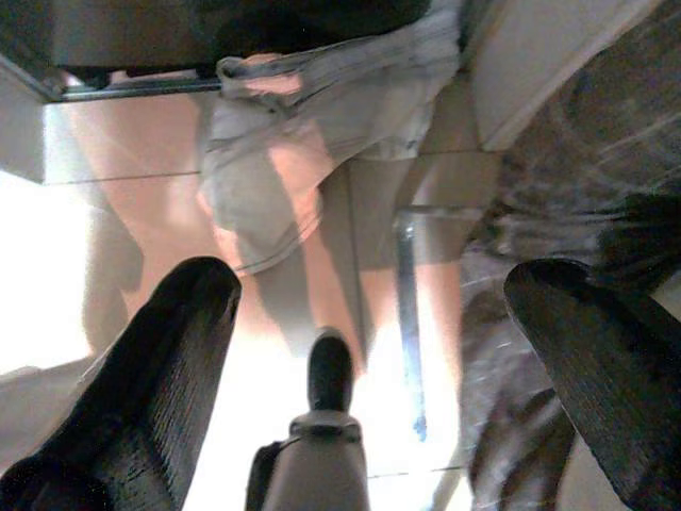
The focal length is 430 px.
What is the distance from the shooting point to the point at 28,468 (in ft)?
0.180

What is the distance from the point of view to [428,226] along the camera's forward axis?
0.641m

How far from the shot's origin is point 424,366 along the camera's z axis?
634 mm

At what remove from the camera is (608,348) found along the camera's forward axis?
70 millimetres

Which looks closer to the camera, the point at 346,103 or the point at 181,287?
the point at 181,287

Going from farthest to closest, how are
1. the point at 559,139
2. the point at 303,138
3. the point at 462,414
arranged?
1. the point at 303,138
2. the point at 462,414
3. the point at 559,139

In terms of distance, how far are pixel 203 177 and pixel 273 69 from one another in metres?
0.185

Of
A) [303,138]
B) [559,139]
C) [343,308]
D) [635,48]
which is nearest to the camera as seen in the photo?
[635,48]

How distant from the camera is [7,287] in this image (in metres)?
0.639

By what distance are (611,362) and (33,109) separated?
780 mm

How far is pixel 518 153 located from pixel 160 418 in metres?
0.231

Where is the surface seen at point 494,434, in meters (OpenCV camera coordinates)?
(0.097, 0.116, 0.267)

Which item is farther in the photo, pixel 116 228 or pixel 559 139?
pixel 116 228

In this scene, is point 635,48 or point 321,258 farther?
point 321,258

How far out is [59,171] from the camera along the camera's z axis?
64.7 centimetres

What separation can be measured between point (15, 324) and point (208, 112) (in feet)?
1.394

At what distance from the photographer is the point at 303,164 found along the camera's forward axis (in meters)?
0.540

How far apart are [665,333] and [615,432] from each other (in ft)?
0.064

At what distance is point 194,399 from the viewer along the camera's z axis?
0.240 feet

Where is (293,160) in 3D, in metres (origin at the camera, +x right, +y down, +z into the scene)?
(-0.059, -0.112, 0.540)

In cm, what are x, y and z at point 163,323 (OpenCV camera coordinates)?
(-3.0, 1.2, 7.2)

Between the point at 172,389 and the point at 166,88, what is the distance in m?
0.694

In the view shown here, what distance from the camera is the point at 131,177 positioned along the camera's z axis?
0.644 meters
